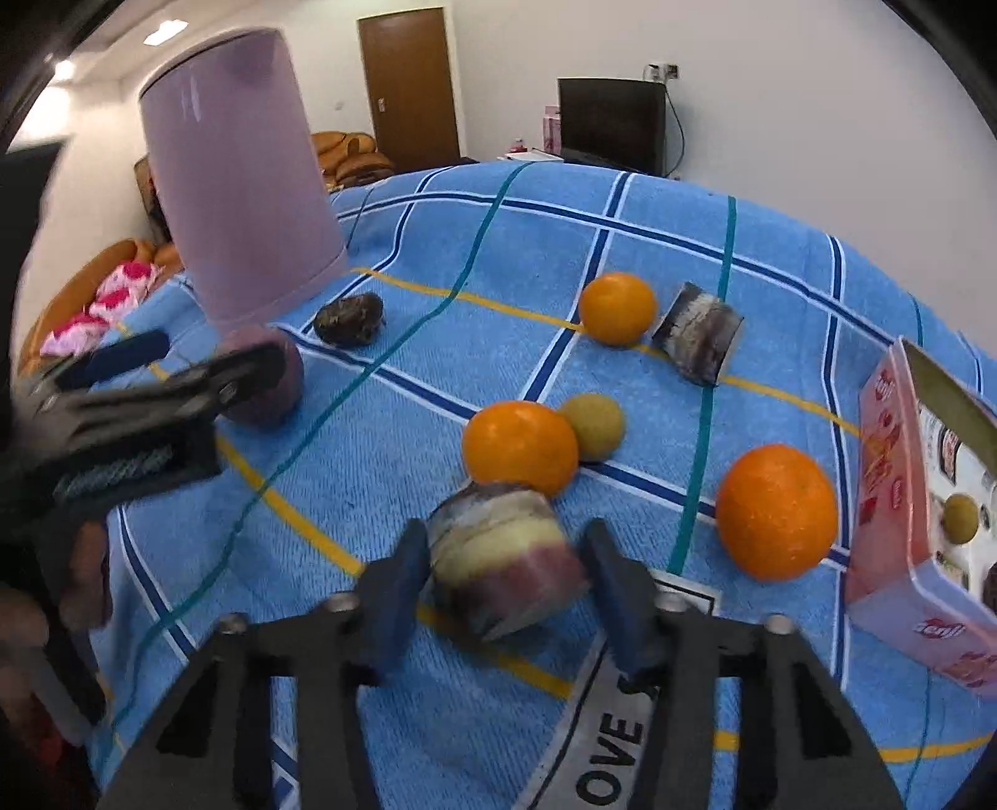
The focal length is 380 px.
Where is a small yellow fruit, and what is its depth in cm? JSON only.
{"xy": [592, 424], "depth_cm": 13.3}
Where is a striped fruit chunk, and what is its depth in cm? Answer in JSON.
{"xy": [508, 567], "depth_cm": 8.7}
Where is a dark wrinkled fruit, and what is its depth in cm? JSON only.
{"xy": [349, 318], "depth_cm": 18.0}
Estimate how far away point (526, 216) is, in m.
0.223
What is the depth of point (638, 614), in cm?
7.1
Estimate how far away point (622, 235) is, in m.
0.204
